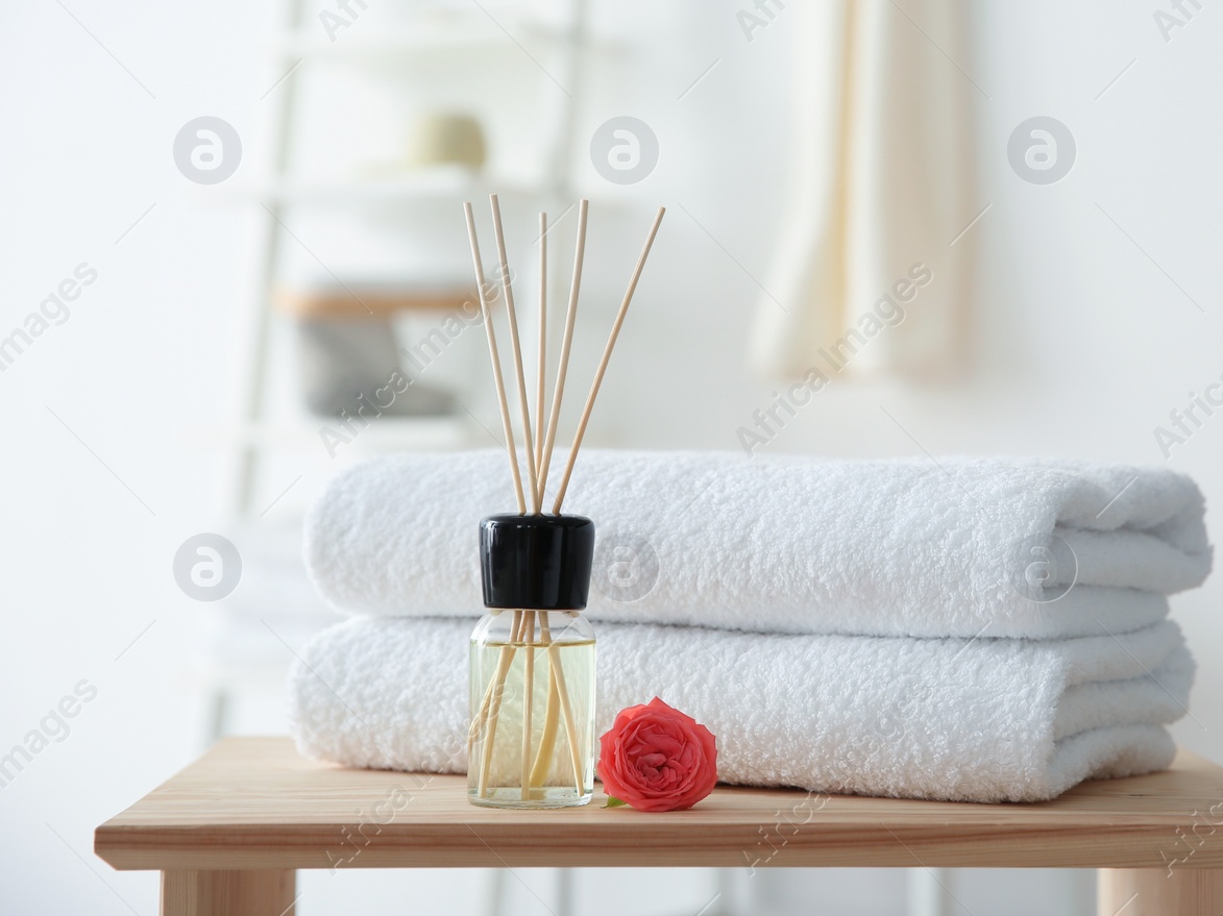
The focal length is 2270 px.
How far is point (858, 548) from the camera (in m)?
0.848
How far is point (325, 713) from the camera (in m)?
0.900
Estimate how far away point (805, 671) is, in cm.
85.5
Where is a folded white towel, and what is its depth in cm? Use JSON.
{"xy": [788, 545], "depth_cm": 85.5}
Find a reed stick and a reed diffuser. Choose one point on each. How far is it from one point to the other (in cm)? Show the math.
Reed stick: pixel (494, 353), depth: about 87.0 cm
Reed diffuser: pixel (534, 570), depth: about 82.0 cm
Offset across the image: about 8.1 cm
Depth offset = 87.0 - 82.0 = 5.0 cm
Distance = sqrt(offset across the image^2 + depth offset^2) = sqrt(8.1^2 + 5.0^2) = 9.5 cm
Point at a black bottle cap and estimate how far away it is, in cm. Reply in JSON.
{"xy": [536, 562], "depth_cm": 82.0}
